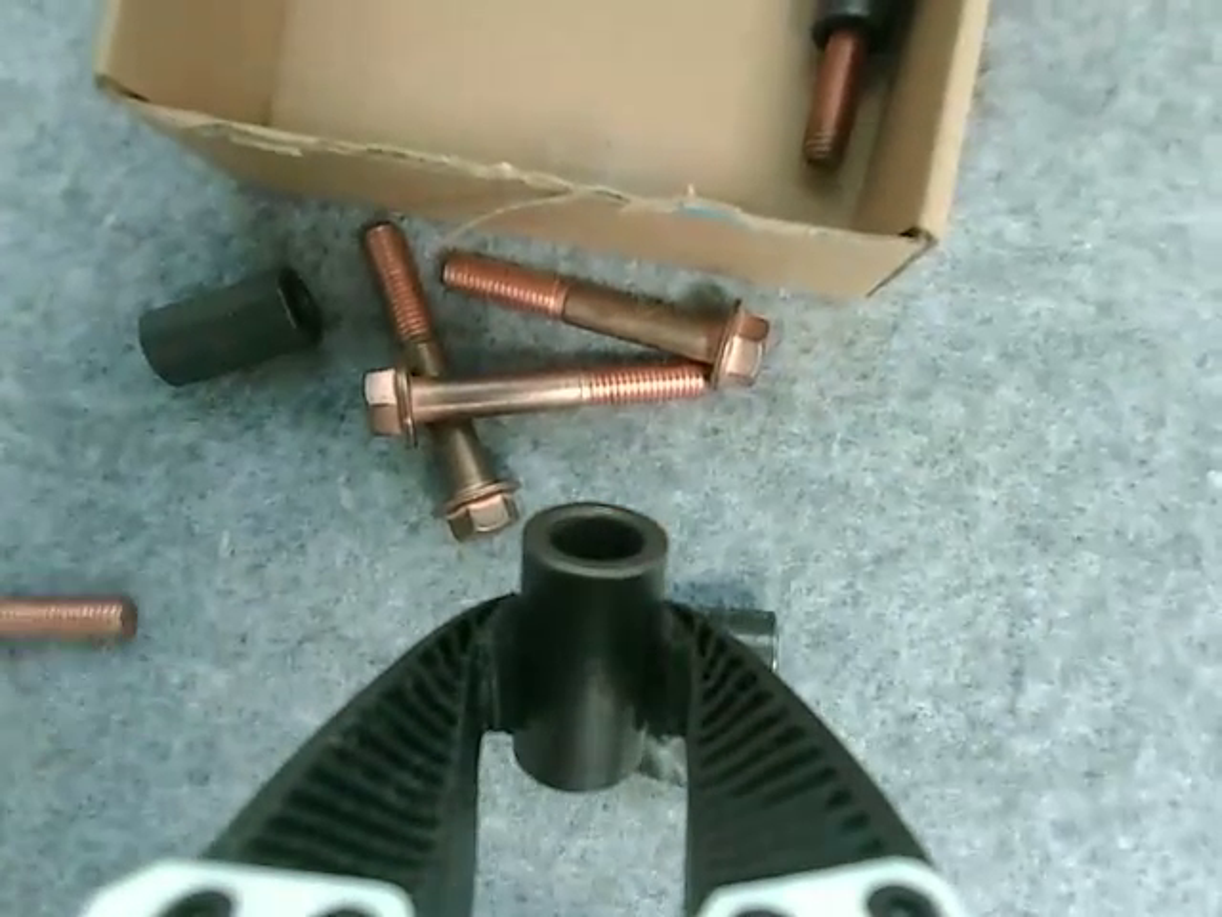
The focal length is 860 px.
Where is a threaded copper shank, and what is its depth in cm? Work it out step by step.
Location: (531, 291)
Opposite edges: (443, 267), (564, 300)
Span in pixels = √((564 − 443)² + (300 − 267)²) = 125 px
True span ≈ 3.0 cm
Distance from the camera = focal length × true span / span in pixels = 860 × 3.0 / 125 = 20.6 cm
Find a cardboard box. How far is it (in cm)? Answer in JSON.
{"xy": [631, 128], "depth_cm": 20.4}
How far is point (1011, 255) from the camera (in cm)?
20.1
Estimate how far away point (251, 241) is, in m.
0.21
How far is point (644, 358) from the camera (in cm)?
20.2
